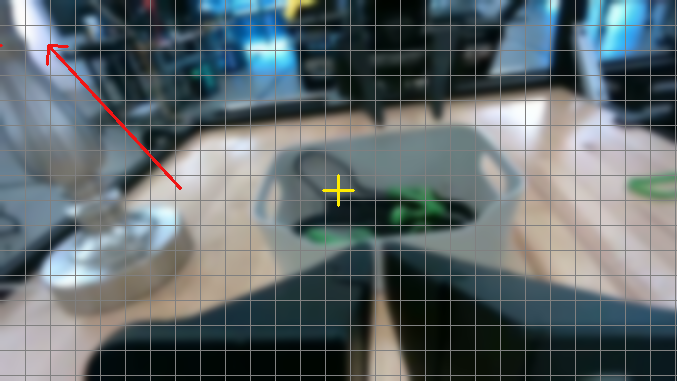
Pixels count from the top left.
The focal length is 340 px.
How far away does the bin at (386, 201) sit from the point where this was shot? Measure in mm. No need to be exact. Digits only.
333

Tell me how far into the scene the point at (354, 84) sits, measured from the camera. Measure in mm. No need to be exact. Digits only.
293

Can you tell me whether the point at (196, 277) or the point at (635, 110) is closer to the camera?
point at (196, 277)

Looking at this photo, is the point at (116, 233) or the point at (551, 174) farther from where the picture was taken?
point at (551, 174)

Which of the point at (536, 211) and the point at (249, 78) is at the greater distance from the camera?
point at (249, 78)

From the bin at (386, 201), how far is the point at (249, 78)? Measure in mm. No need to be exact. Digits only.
4188

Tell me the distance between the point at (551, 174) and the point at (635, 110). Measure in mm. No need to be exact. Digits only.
409

